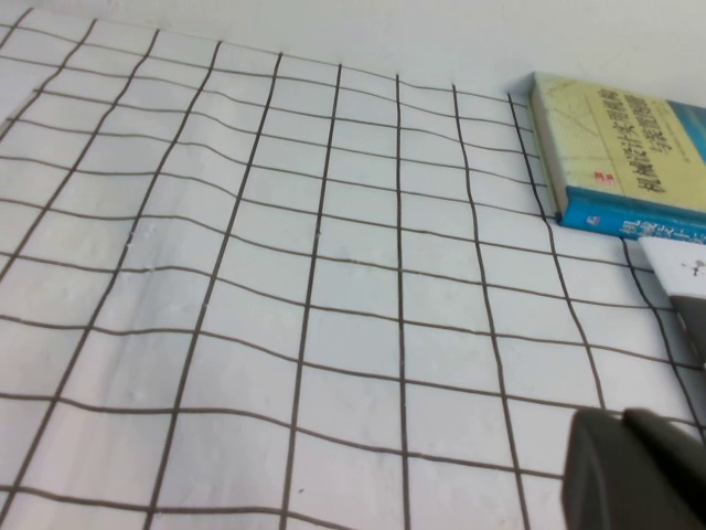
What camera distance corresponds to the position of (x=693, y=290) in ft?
1.228

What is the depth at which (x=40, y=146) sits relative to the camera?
0.385 metres

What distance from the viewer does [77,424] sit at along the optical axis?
0.259 m

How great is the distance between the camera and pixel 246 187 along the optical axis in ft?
1.291

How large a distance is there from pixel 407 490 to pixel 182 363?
10.8 cm

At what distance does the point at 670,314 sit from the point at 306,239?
0.208m

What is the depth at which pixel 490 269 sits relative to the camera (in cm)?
38.0

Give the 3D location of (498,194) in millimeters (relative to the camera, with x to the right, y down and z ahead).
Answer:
(97, -56, 440)

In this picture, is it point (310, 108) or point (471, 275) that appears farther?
point (310, 108)

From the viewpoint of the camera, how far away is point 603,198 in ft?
1.363

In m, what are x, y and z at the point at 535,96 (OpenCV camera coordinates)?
(0.144, -0.143, 0.526)

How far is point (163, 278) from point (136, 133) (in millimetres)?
133

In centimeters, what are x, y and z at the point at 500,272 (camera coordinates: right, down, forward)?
(8.5, -0.4, 38.0)

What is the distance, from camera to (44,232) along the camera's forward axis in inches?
13.13

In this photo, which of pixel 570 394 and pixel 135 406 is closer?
pixel 135 406

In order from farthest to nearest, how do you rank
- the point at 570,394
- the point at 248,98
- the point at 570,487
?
the point at 248,98 → the point at 570,394 → the point at 570,487

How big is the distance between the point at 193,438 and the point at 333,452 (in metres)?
0.056

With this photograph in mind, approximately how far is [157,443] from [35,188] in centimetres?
17.5

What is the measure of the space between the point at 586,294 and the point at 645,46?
25.7 centimetres

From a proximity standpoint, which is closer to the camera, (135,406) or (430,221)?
(135,406)

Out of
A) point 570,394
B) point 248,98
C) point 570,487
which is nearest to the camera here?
point 570,487

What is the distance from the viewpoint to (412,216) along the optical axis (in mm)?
403

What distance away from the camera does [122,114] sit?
16.71 inches
